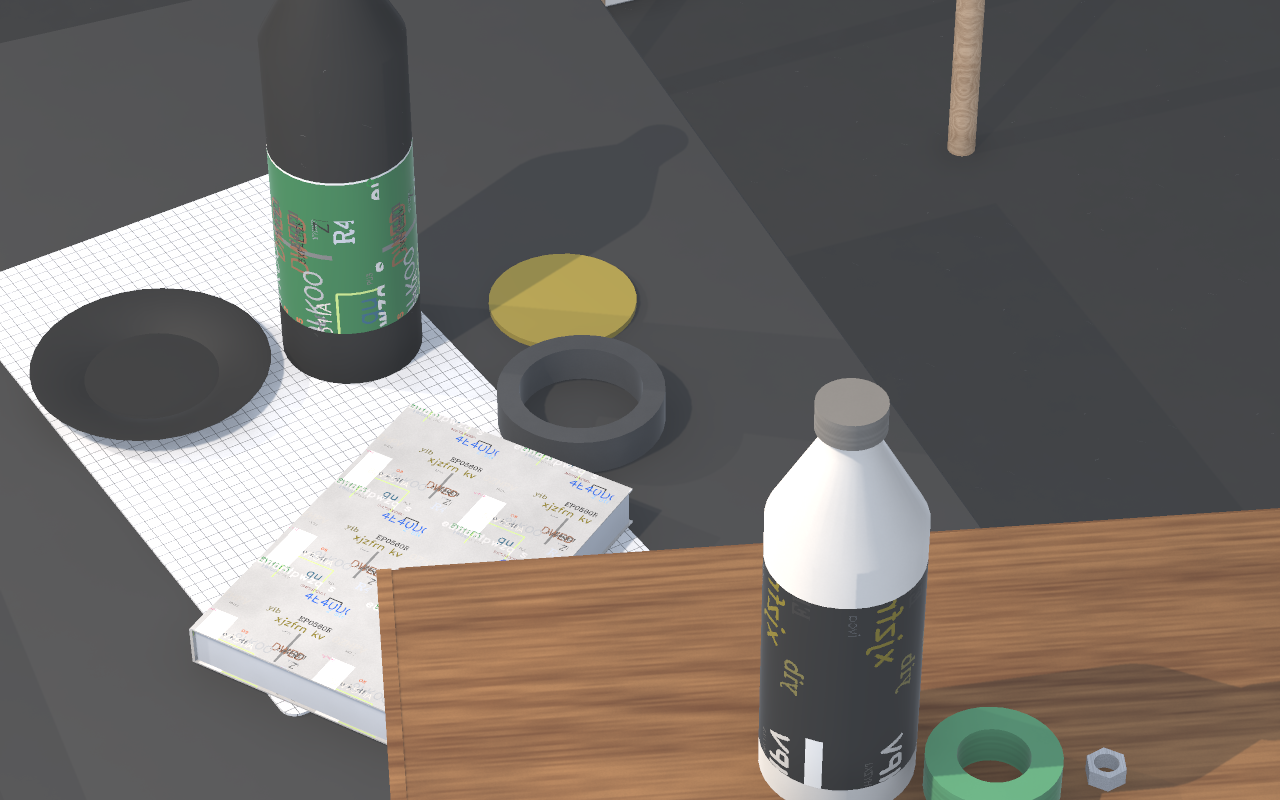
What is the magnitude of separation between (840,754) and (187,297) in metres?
0.91

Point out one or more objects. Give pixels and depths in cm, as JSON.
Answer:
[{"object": "plate", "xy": [150, 364], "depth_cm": 232.7}, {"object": "book", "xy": [394, 521], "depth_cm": 218.0}]

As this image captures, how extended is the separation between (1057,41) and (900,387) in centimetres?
59.9

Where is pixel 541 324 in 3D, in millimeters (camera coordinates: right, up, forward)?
(-62, 48, 2360)

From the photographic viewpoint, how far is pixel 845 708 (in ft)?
5.08

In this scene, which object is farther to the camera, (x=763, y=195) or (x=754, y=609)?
(x=763, y=195)

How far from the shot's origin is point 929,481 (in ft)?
7.38

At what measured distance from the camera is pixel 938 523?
7.283 ft

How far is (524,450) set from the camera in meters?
2.23

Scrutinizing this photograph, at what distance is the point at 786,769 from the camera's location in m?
1.58

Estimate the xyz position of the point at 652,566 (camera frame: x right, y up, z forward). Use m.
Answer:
(0.006, -0.076, 1.711)

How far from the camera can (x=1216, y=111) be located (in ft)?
12.50

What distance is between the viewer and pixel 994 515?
3.34 meters

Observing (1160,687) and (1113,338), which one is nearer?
(1160,687)

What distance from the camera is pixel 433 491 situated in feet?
7.22

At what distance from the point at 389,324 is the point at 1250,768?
83.2cm

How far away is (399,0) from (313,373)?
42.4 cm
